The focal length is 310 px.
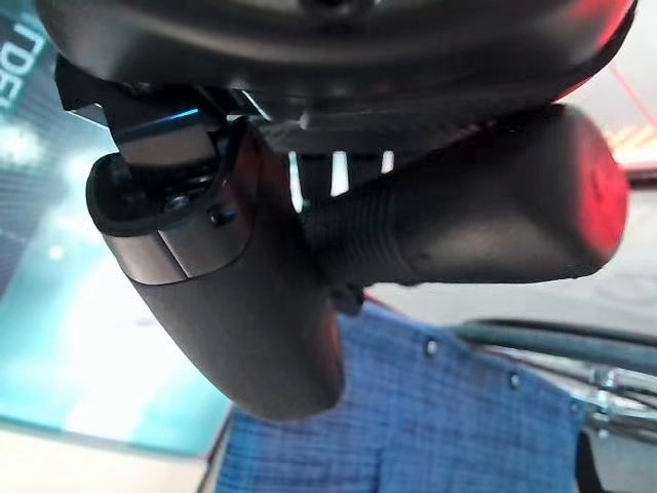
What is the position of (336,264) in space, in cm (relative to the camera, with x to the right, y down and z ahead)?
(0.2, 0.2, 7.6)

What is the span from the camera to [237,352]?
0.065m

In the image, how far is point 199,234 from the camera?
1.98 inches

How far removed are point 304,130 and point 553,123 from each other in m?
0.051

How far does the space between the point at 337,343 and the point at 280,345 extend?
0.77 inches

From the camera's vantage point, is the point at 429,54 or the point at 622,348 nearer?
the point at 429,54

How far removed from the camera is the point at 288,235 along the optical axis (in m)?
0.064

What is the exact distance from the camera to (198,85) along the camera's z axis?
0.048 m

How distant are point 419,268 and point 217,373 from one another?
5.0 centimetres

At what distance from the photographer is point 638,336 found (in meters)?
0.275

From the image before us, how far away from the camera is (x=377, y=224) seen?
0.229 ft

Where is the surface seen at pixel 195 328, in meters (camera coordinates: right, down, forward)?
(-0.026, 0.014, 0.061)

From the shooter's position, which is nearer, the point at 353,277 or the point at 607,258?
the point at 607,258

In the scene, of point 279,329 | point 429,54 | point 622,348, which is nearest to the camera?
point 429,54

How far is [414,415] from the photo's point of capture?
0.858ft

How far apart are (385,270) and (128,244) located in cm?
5.0

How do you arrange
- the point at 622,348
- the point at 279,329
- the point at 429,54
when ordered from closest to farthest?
the point at 429,54 < the point at 279,329 < the point at 622,348

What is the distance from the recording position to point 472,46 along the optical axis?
0.041 meters

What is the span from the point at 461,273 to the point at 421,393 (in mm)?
246

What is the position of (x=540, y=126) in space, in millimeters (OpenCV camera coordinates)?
(35, -21, 51)

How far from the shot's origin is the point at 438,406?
0.908ft

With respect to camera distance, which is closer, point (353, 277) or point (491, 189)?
point (491, 189)
